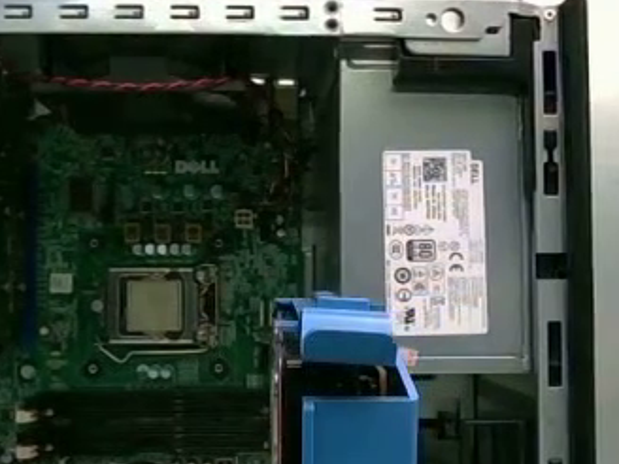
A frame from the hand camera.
Prompt: How much distance separates the camera from the surface at <250, 31>? Tell me briefly.
Response: The estimated depth of the surface at <250, 31> from the camera is 0.301 m.

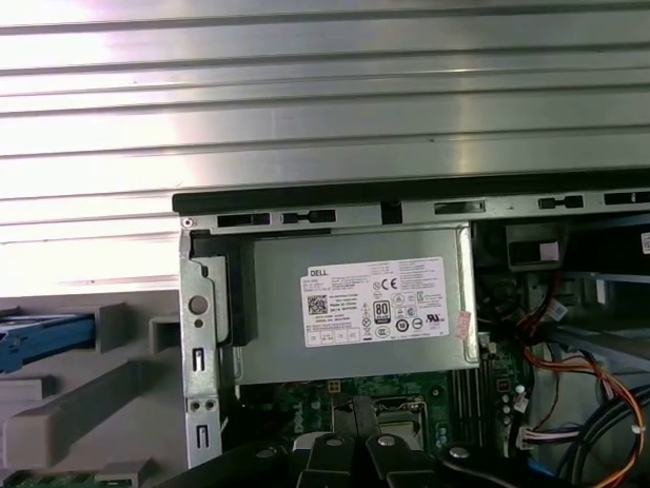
Prompt: How much distance separates the camera from the surface at <166, 464>? Tell me briefly.
Response: The estimated depth of the surface at <166, 464> from the camera is 0.363 m.

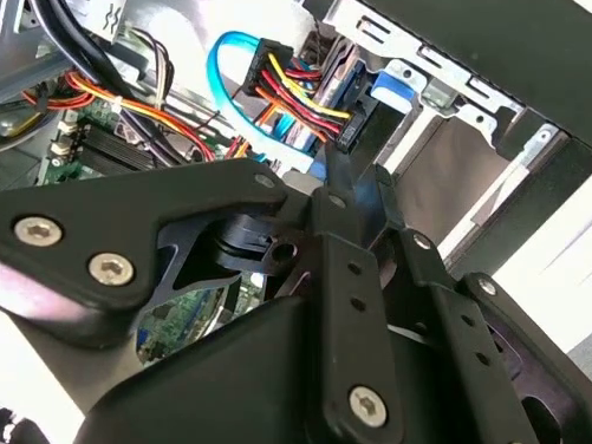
Prompt: How much distance separates the camera from the surface at <210, 394>? Tell me briefly.
Response: The estimated depth of the surface at <210, 394> from the camera is 0.065 m.

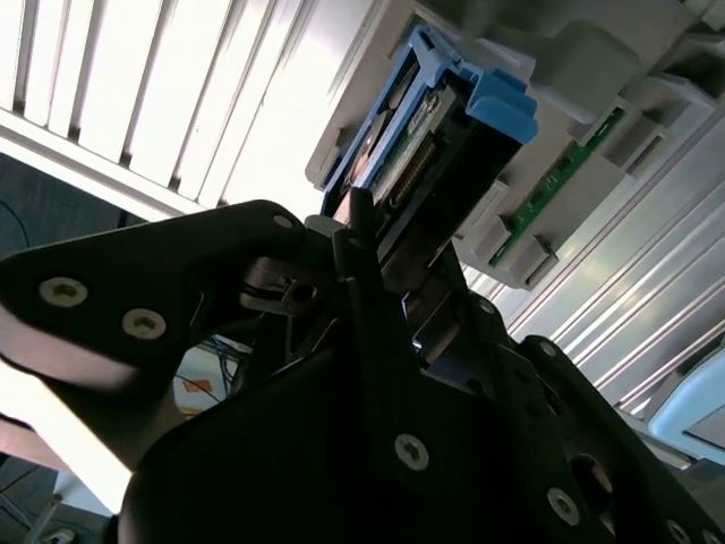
Prompt: How much distance separates the camera from the surface at <334, 156>? Tell me briefly.
Response: The estimated depth of the surface at <334, 156> from the camera is 0.321 m.

